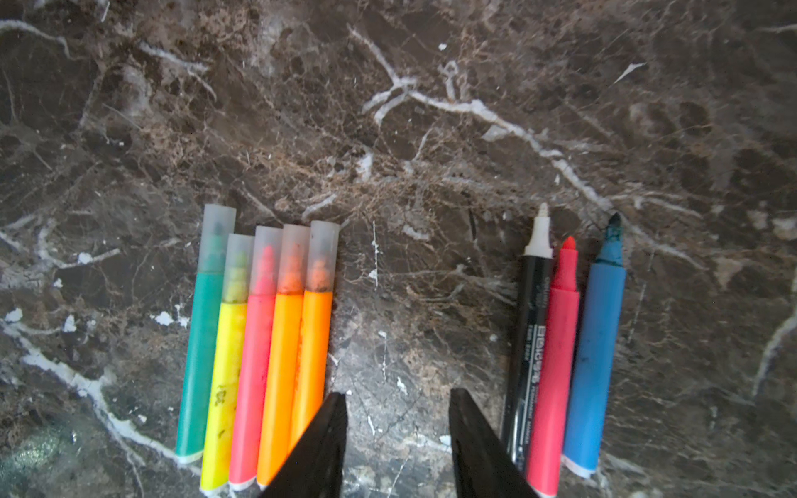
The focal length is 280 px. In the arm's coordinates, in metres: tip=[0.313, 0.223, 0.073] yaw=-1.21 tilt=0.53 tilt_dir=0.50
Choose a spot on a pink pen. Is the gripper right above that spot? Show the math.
Pink pen: at (267, 235)
Spot straight below the gripper: (407, 352)
Error right in the image ≈ -0.077 m
Error up in the image ≈ 0.060 m
Image right, in the arm's axes = (cos(yaw), sin(yaw)) = (cos(-1.21), sin(-1.21)) = (0.353, -0.936)
Image up, in the arm's axes = (-sin(yaw), cos(yaw)) = (0.936, 0.353)
Move = error right * image right + error up * image up = -0.077 * (0.353, -0.936) + 0.060 * (0.936, 0.353) = (0.029, 0.093) m
New position = tip + move = (0.313, 0.223) + (0.029, 0.093) = (0.342, 0.316) m
Distance to move = sqrt(0.029^2 + 0.093^2) = 0.097 m
Lined up (within 0.02 m)? 0.097 >= 0.02, so no
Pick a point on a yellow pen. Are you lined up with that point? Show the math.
Yellow pen: at (214, 478)
Spot straight below the gripper: (407, 352)
Error right in the image ≈ -0.102 m
Error up in the image ≈ -0.062 m
Image right, in the arm's axes = (cos(yaw), sin(yaw)) = (cos(-1.21), sin(-1.21)) = (0.353, -0.936)
Image up, in the arm's axes = (-sin(yaw), cos(yaw)) = (0.936, 0.353)
Move = error right * image right + error up * image up = -0.102 * (0.353, -0.936) + (-0.062) * (0.936, 0.353) = (-0.094, 0.074) m
New position = tip + move = (0.313, 0.223) + (-0.094, 0.074) = (0.219, 0.297) m
Distance to move = sqrt((-0.094)^2 + 0.074^2) = 0.120 m
Lined up (within 0.02 m)? 0.120 >= 0.02, so no
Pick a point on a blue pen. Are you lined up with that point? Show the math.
Blue pen: at (607, 272)
Spot straight below the gripper: (407, 352)
Error right in the image ≈ 0.100 m
Error up in the image ≈ 0.042 m
Image right, in the arm's axes = (cos(yaw), sin(yaw)) = (cos(-1.21), sin(-1.21)) = (0.353, -0.936)
Image up, in the arm's axes = (-sin(yaw), cos(yaw)) = (0.936, 0.353)
Move = error right * image right + error up * image up = 0.100 * (0.353, -0.936) + 0.042 * (0.936, 0.353) = (0.075, -0.079) m
New position = tip + move = (0.313, 0.223) + (0.075, -0.079) = (0.388, 0.144) m
Distance to move = sqrt(0.075^2 + (-0.079)^2) = 0.109 m
Lined up (within 0.02 m)? 0.109 >= 0.02, so no
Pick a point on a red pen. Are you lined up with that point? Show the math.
Red pen: at (563, 305)
Spot straight below the gripper: (407, 352)
Error right in the image ≈ 0.079 m
Error up in the image ≈ 0.027 m
Image right, in the arm's axes = (cos(yaw), sin(yaw)) = (cos(-1.21), sin(-1.21)) = (0.353, -0.936)
Image up, in the arm's axes = (-sin(yaw), cos(yaw)) = (0.936, 0.353)
Move = error right * image right + error up * image up = 0.079 * (0.353, -0.936) + 0.027 * (0.936, 0.353) = (0.053, -0.064) m
New position = tip + move = (0.313, 0.223) + (0.053, -0.064) = (0.366, 0.159) m
Distance to move = sqrt(0.053^2 + (-0.064)^2) = 0.083 m
Lined up (within 0.02 m)? 0.083 >= 0.02, so no
